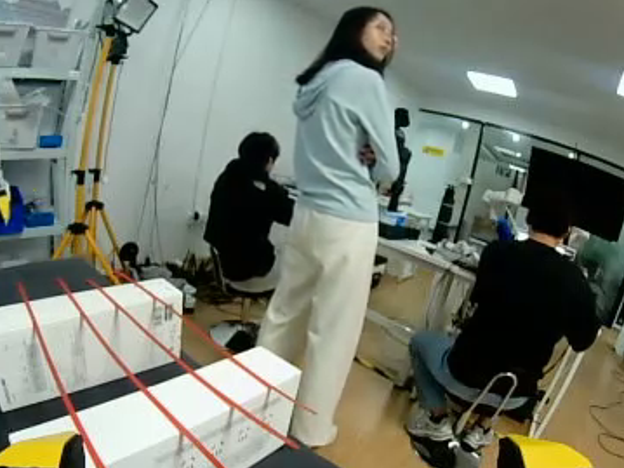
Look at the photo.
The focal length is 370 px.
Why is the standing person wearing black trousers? The standing person is not wearing black trousers; the trousers are white or cream.
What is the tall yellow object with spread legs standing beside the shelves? It is a yellow tripod stand.
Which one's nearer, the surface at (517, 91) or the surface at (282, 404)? the surface at (282, 404)
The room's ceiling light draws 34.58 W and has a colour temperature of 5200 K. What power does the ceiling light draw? 34.58 W
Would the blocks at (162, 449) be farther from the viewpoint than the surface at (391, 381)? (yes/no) no
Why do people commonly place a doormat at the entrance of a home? A doormat allows people to wipe dirt and moisture from their shoes before entering.
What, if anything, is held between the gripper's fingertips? The gripper does not appear to be holding anything.
